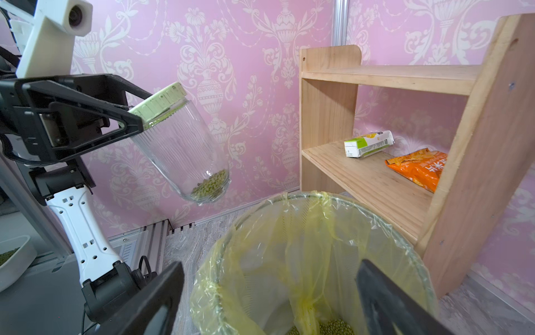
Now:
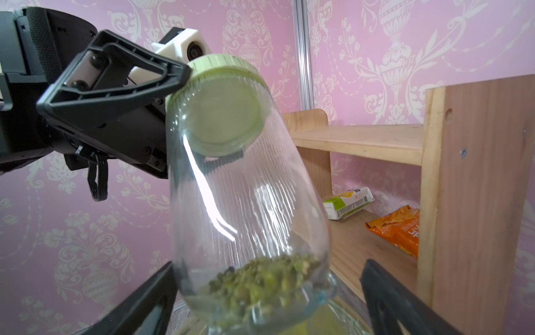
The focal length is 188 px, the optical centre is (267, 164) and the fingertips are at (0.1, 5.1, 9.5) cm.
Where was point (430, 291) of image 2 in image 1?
[444, 200]
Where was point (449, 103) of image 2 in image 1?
[518, 32]
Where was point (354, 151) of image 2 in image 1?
[400, 83]
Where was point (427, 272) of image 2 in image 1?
[446, 186]
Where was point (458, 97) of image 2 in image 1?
[527, 28]
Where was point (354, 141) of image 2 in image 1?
[401, 75]
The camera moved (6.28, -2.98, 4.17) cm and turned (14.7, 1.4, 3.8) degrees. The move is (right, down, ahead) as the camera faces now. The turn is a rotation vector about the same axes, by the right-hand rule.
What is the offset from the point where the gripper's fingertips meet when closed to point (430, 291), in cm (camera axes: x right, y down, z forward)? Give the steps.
Same point in image 1: (444, 200)
Lens distortion: small, but non-square pixels can throw off triangulation
Depth: about 19.1 cm
Right of the camera: about 16.6 cm
Down from the camera: about 12.1 cm
From the fingertips = (right, down, depth) - fingertips = (16.6, 12.1, 19.1) - (0.1, 5.1, 9.5) = (16.5, 7.0, 9.6) cm
If I closed now, would that point be between the fingertips? no
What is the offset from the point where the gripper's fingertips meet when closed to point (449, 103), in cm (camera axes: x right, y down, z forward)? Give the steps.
Same point in image 1: (518, 32)
Lens distortion: small, but non-square pixels can throw off triangulation
Depth: about 15.3 cm
Right of the camera: about 14.9 cm
Down from the camera: about -4.7 cm
From the fingertips = (right, down, depth) - fingertips = (14.9, -4.7, 15.3) - (0.1, 5.1, 9.5) = (14.8, -9.8, 5.8) cm
If I closed now, would that point be between the fingertips? no
